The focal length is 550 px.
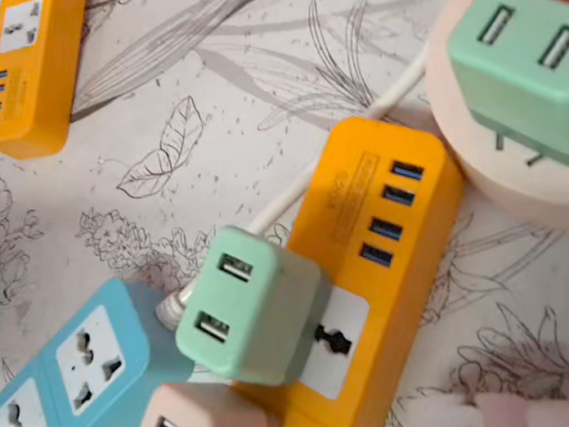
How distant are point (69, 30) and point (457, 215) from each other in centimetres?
28.5

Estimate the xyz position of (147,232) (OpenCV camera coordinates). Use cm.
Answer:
(-7.6, 0.9, 30.0)

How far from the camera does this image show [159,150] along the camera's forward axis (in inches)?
12.33

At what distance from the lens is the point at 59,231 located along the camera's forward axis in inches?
13.16

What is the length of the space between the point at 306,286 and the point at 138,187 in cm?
15.8

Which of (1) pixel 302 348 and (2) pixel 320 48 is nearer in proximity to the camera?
(1) pixel 302 348

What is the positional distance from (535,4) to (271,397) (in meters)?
0.148

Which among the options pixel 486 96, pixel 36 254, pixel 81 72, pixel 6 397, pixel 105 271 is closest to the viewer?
pixel 486 96

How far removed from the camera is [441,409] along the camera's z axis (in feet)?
0.573

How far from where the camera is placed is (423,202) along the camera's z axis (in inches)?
7.94

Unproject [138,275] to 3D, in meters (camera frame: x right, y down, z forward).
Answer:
(-0.079, 0.030, 0.294)

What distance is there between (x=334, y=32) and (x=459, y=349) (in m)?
0.153

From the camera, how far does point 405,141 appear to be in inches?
8.34

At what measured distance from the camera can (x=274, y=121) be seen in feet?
0.916

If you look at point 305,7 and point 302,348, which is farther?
point 305,7

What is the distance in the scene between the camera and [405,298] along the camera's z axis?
0.666 ft

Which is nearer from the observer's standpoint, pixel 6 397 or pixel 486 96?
pixel 486 96

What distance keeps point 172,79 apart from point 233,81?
4.6 cm

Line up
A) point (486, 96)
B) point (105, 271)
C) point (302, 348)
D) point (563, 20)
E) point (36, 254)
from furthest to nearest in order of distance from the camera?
point (36, 254)
point (105, 271)
point (302, 348)
point (486, 96)
point (563, 20)

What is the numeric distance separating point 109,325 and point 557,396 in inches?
7.12

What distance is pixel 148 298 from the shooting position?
26.3cm

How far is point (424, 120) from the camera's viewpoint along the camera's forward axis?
0.242 meters

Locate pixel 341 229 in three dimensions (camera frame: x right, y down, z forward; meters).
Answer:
(0.021, 0.005, 0.214)
